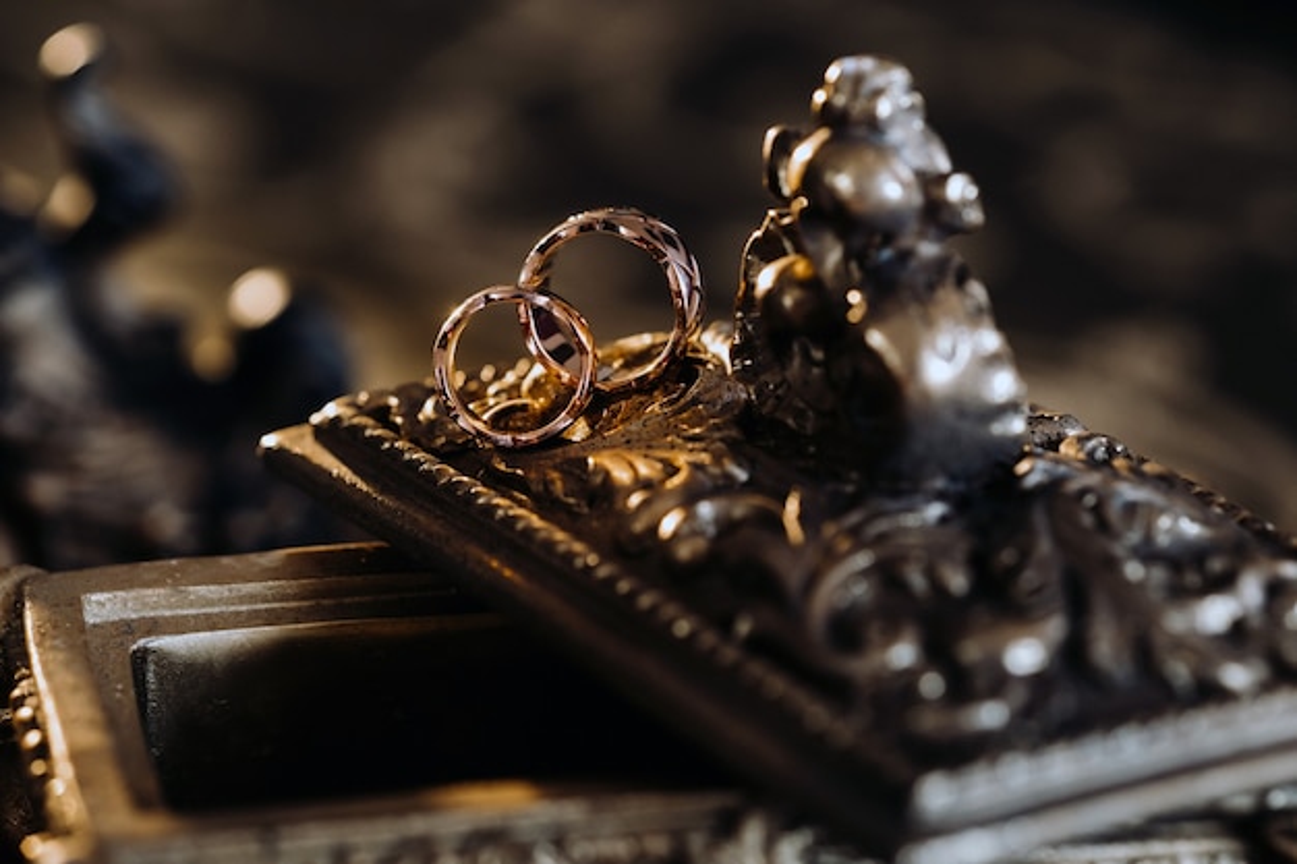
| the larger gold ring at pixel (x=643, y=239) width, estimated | 2 cm |
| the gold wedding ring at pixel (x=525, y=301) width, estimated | 2 cm |
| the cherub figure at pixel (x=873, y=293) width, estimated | 3 cm |
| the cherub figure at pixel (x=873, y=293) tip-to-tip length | 5 cm |
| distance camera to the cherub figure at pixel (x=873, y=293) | 38 cm |
